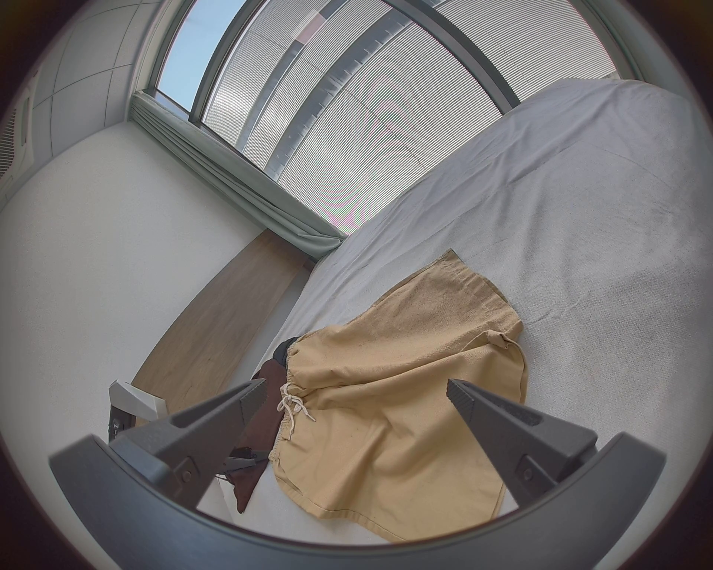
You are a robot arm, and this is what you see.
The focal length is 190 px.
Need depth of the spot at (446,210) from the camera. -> Somewhere near 458 mm.
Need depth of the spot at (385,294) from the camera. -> Somewhere near 411 mm.
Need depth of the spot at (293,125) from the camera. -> Somewhere near 944 mm.
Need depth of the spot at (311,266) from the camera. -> Somewhere near 1481 mm.
